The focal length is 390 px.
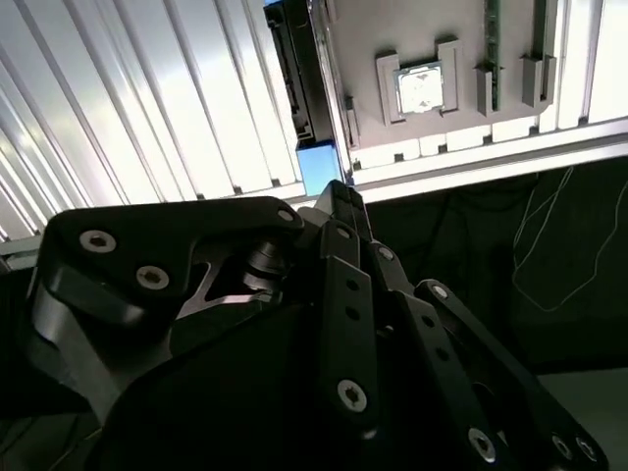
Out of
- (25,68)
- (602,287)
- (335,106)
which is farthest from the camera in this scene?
(602,287)

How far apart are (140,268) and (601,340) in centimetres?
197.4

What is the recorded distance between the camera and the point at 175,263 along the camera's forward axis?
0.258 ft

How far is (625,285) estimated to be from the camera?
1.440 m

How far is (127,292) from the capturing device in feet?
0.223

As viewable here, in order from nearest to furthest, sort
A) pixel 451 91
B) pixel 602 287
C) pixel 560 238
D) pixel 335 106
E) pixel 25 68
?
pixel 335 106
pixel 451 91
pixel 25 68
pixel 560 238
pixel 602 287

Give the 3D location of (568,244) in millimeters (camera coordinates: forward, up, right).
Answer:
(1357, -40, 904)

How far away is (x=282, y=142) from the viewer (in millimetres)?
359

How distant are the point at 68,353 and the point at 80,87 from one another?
0.349 m

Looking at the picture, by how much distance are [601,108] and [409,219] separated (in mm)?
994

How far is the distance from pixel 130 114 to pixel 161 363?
1.129 ft

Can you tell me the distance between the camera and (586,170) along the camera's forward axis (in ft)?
4.006

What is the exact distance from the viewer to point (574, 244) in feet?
4.452

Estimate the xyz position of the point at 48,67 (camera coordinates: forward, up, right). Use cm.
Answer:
(33.3, 14.5, -23.0)

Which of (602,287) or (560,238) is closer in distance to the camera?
(560,238)

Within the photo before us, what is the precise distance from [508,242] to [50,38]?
1392 millimetres

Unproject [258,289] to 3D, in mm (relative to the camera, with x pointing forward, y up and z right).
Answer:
(110, -16, -15)

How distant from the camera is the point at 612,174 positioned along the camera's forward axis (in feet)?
4.024

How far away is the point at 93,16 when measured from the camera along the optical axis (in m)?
0.311

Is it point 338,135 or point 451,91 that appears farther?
point 451,91

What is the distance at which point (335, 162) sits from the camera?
0.199 metres

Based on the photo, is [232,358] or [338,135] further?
[338,135]

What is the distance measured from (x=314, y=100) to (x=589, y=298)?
169.6 centimetres
